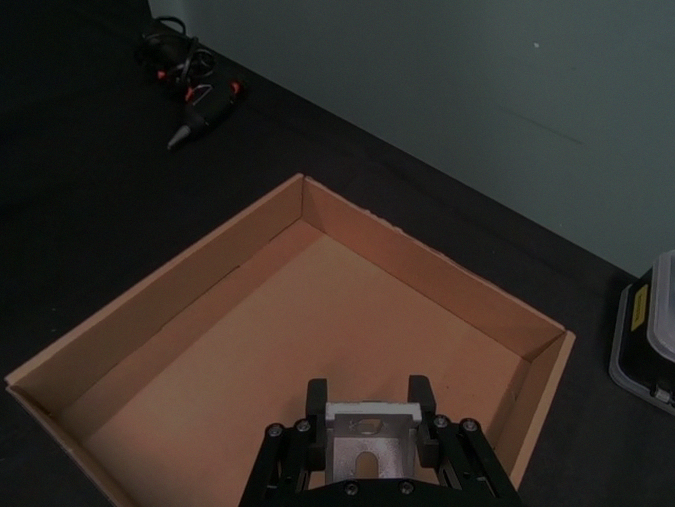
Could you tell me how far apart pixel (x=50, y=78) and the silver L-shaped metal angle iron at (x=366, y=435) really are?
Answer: roughly 45.2 cm
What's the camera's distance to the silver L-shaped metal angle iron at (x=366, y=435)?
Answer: 14.8 cm or so.
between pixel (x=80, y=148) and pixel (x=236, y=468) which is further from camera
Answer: That's pixel (x=80, y=148).
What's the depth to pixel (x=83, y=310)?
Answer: Close to 24.6 cm.
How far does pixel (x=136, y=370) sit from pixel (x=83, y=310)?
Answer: About 5.6 cm.
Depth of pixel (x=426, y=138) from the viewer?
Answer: I'd say 69.1 cm.
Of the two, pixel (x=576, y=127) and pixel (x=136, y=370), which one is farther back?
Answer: My answer is pixel (x=576, y=127).
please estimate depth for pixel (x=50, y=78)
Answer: Estimated at 40.1 cm.
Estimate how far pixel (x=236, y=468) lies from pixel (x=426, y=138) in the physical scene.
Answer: My estimate is 60.7 cm.
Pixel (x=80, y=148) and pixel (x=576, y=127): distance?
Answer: I get 56.3 cm.
